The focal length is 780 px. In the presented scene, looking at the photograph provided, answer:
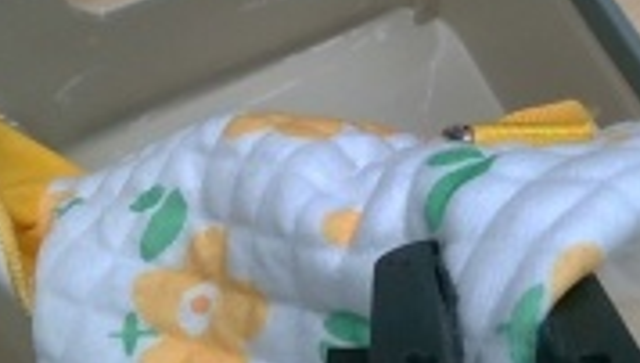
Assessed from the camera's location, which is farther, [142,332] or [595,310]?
[142,332]

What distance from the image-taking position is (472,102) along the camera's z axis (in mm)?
304

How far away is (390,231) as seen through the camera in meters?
0.120

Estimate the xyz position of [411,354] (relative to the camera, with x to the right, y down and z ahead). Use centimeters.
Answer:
(1.0, 1.8, 7.9)

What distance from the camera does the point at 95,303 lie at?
0.505 feet

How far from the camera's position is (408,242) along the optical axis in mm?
117

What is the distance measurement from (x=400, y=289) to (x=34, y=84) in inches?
8.57

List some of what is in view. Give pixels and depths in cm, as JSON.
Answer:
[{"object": "quilted white cloth", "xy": [246, 278], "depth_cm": 14.4}]

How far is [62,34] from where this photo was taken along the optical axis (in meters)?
0.268

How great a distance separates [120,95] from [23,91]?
0.114ft

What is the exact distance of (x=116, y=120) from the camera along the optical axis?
307 millimetres

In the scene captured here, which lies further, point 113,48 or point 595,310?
point 113,48

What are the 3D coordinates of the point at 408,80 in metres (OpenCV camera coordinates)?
(0.035, -0.039, 0.310)

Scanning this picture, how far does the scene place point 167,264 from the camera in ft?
0.507

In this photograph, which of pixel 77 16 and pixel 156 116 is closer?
pixel 77 16

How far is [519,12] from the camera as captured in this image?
0.853ft

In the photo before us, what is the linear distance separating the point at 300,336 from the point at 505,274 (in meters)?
0.051

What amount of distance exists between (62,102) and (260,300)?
176 millimetres
